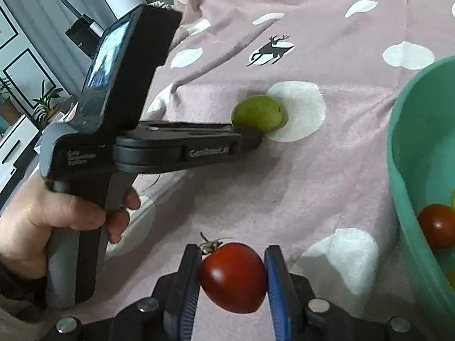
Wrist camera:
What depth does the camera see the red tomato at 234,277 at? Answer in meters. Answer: 0.103 meters
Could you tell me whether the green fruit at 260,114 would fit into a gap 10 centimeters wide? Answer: yes
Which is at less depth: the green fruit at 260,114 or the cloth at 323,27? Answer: the green fruit
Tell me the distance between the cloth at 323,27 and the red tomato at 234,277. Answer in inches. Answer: 16.6 inches
